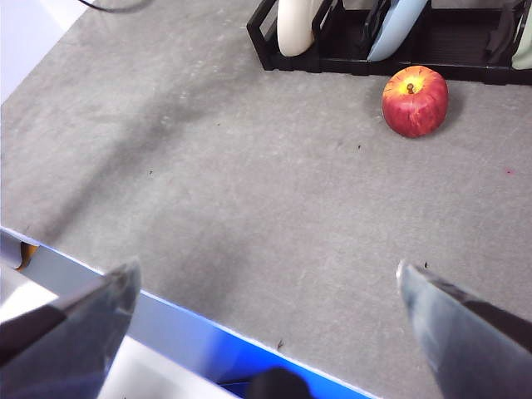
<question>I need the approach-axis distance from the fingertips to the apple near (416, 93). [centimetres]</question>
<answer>29.2 centimetres</answer>
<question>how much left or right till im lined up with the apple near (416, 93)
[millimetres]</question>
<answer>right by 152 millimetres</answer>
